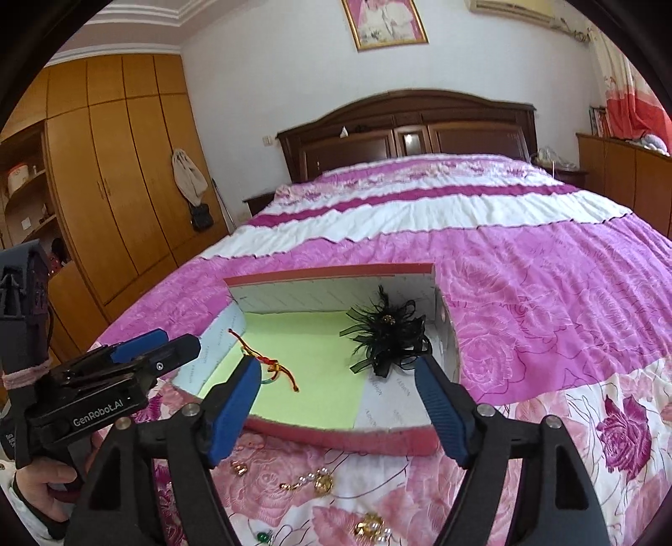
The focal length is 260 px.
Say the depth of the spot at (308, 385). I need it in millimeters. about 254mm
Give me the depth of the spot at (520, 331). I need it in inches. about 8.9in
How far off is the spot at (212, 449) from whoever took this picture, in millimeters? about 60mm
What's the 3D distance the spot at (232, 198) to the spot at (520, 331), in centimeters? about 259.4cm
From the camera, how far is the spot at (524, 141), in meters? about 1.251m
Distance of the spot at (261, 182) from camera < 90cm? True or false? false
